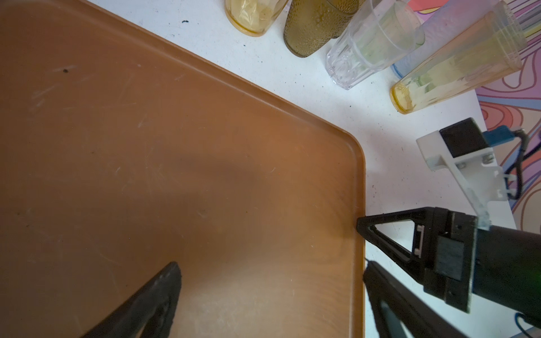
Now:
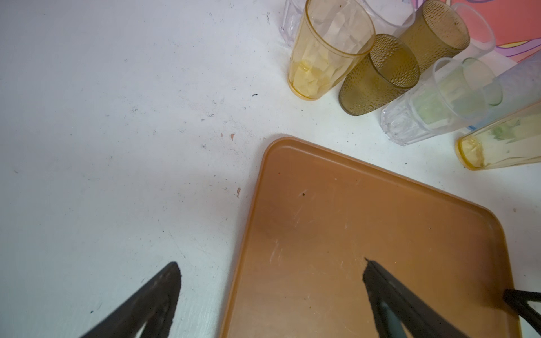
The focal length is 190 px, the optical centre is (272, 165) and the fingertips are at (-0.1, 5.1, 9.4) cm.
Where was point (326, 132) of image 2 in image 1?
[273, 71]
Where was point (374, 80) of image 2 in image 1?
[316, 6]
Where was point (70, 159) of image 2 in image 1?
out of view
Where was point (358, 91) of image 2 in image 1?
[302, 22]
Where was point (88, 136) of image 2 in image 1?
out of view
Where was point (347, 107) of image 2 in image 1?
[292, 45]
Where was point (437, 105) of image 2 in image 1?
[375, 35]
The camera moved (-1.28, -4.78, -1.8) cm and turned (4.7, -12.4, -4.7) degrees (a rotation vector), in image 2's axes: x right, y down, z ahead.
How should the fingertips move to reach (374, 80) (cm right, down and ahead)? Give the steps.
Same point in image 1: (316, 6)
Lens distortion: small
Corrected for the turn = (316, 6) rotated by (-4.7, 12.4, 4.7) degrees = (371, 25)
Disparity in y = 25 - 80 = -55 px
Pixels from centre = 25 - 165 = -140 px
Depth = (focal length × move down - pixels from centre × move ahead) / disparity = (190 × (-4.78) - (-140) × (-1.8)) / (-55) = (-908.2 - 252) / (-55) = -1160.2 / (-55) = 21.1 cm
Right of the camera ≈ 11.3 cm
Down from the camera ≈ -8.8 cm
From the fingertips = (right, down, depth) - fingertips = (11.3, -8.8, 21.1) - (-0.1, 5.1, 9.4) = (11.4, -13.9, 11.7) cm
Would closing now pinch that exact spot? no
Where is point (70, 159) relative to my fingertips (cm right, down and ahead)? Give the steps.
Same point in image 1: out of view, so can't triangulate
Depth ≈ 18.2 cm
Right of the camera = (x - centre x) × depth / focal length = (70 - 272) × 18.2 / 190 = -19.3 cm
Down from the camera = (y - centre y) × depth / focal length = (159 - 165) × 18.2 / 190 = -0.6 cm
From the fingertips = (right, down, depth) - fingertips = (-19.3, -0.6, 18.2) - (-0.1, 5.1, 9.4) = (-19.2, -5.7, 8.8) cm
Would closing now pinch that exact spot? no
